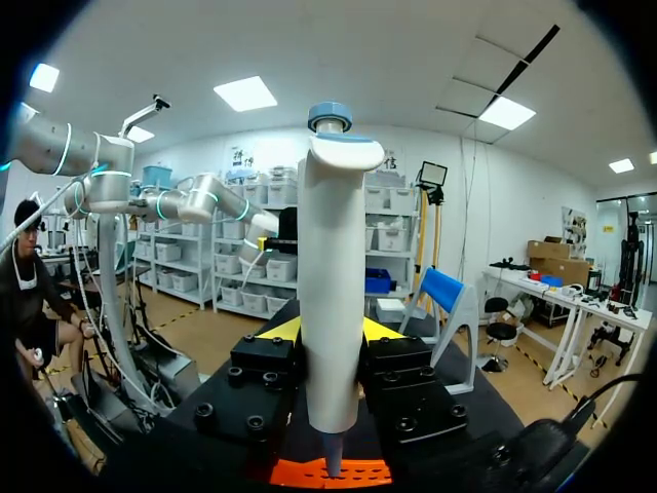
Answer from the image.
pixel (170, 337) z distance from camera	1.54 meters.
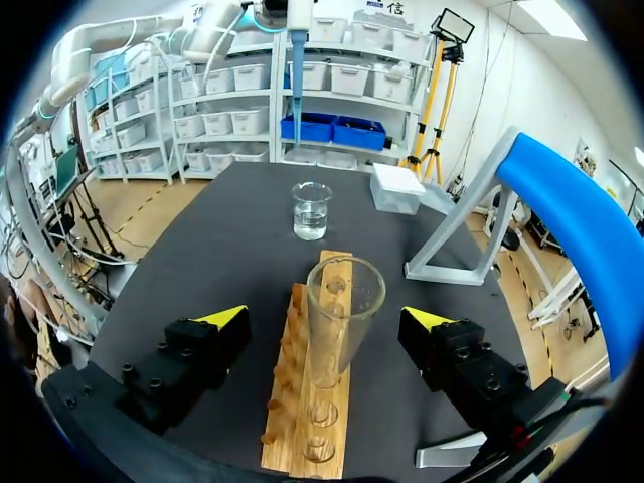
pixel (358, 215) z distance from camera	0.45 meters.
